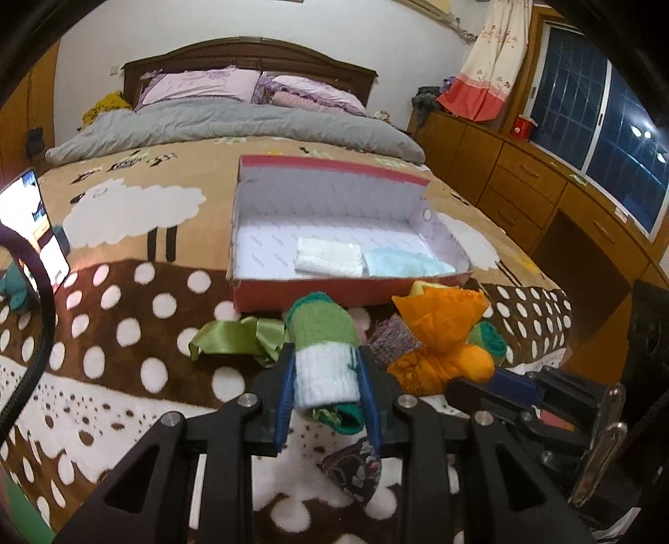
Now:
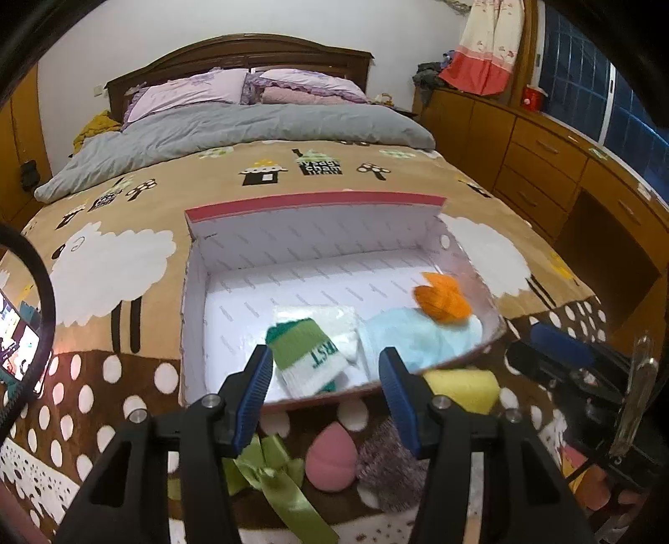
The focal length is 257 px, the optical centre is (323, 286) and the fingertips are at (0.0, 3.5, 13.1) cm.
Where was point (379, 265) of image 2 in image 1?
[375, 227]
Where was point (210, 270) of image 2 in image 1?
[242, 211]
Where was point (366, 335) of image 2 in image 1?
[369, 258]
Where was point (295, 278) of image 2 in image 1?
[312, 225]
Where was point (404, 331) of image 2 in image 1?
[397, 261]
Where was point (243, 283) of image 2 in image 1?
[270, 223]
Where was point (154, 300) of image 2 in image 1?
[190, 228]
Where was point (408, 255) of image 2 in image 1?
[397, 225]
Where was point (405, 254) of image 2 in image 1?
[395, 224]
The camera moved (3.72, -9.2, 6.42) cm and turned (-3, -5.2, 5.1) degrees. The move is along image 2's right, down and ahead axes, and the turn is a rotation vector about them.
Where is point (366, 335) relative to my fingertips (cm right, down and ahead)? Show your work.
Same point in image 1: (369, 258)
Lens distortion: small
Corrected for the turn = (369, 258) rotated by (3, 5.2, -5.1) degrees = (391, 238)
Parallax in y = 238 - 335 = -97 px
Pixels from centre = 238 - 286 = -48 px
Depth = (focal length * move down - pixels from centre * move ahead) / parallax = (257 * (-9.2) - (-48) * 6.42) / (-97) = (-2364.4 - (-308.16)) / (-97) = -2056.24 / (-97) = 21.2 cm
Right of the camera ≈ 3.6 cm
Down from the camera ≈ 4.2 cm
Offset = (right, down, depth) - fingertips = (3.6, 4.2, 21.2) - (0.0, 3.5, 13.1) = (3.6, 0.7, 8.1) cm
Between the fingers? no
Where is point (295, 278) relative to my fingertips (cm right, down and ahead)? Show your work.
Same point in image 1: (312, 225)
Lens distortion: small
Corrected for the turn = (312, 225) rotated by (3, 5.2, -5.1) degrees = (329, 211)
Parallax in y = 211 - 278 = -67 px
Pixels from centre = 211 - 286 = -75 px
Depth = (focal length * move down - pixels from centre * move ahead) / parallax = (257 * (-9.2) - (-75) * 6.42) / (-67) = (-2364.4 - (-481.5)) / (-67) = -1882.9 / (-67) = 28.1 cm
Right of the camera = (x - centre x) * depth / focal length = (295 - 323) * 28.1 / 257 = -3.1 cm
Down from the camera = (y - centre y) * depth / focal length = (278 - 286) * 28.1 / 257 = -0.9 cm
Offset = (right, down, depth) - fingertips = (-3.1, -0.9, 28.1) - (0.0, 3.5, 13.1) = (-3.1, -4.4, 15.0) cm
Between the fingers? no
